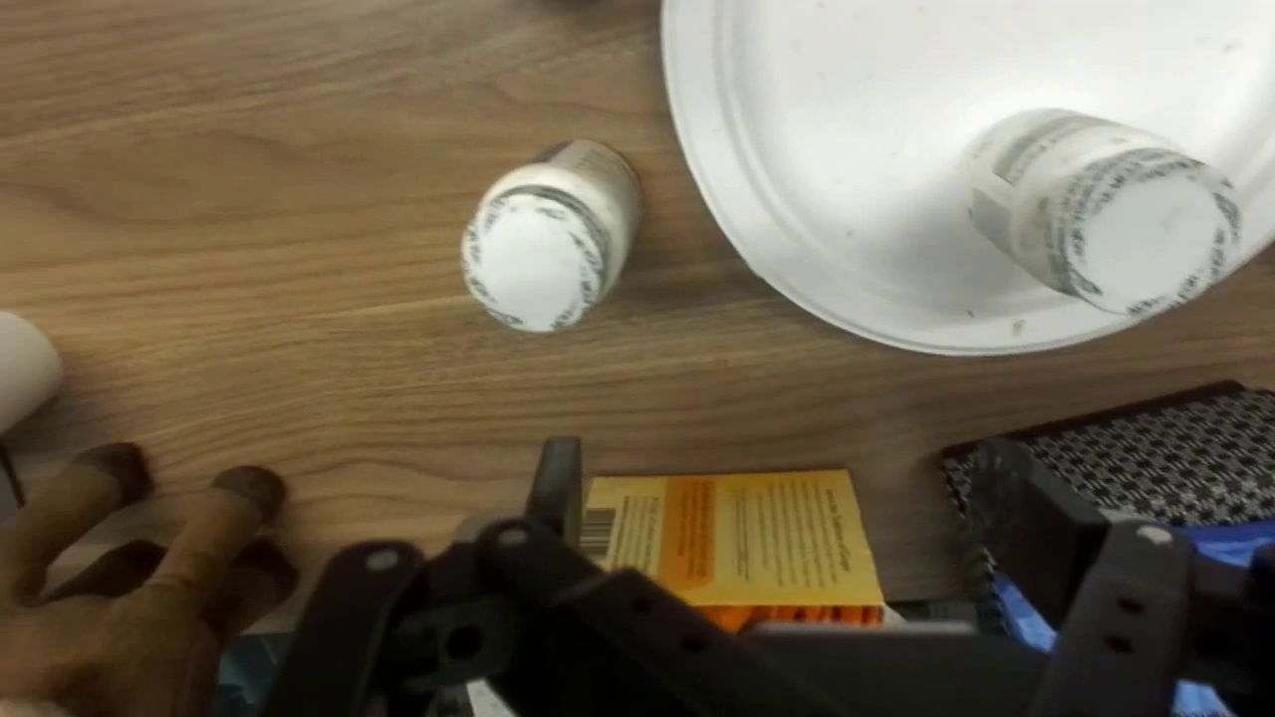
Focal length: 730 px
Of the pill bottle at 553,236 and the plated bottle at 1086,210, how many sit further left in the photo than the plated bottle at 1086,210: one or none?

one

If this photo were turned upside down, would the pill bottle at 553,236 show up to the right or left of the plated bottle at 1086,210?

right

